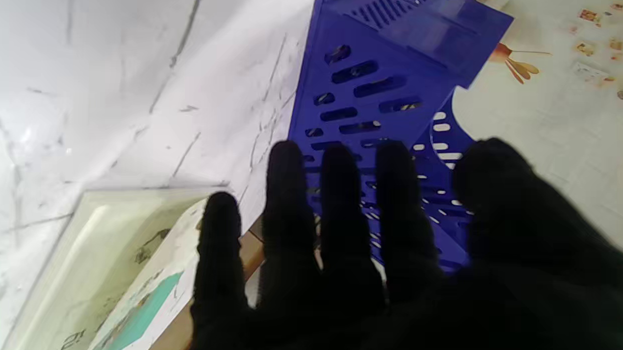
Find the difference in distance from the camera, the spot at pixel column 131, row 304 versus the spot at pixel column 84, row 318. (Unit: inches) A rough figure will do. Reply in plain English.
The spot at pixel column 131, row 304 sits 2 in further back.
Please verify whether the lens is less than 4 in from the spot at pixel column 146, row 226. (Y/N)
N
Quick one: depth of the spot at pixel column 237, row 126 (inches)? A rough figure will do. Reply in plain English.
Its depth is about 10 in.
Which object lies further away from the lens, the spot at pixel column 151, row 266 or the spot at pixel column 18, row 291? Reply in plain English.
The spot at pixel column 151, row 266 is farther.
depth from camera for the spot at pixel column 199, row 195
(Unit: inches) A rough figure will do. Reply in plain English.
Somewhere near 10 in.
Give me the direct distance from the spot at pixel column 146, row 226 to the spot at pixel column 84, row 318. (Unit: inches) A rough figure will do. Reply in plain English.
4 in
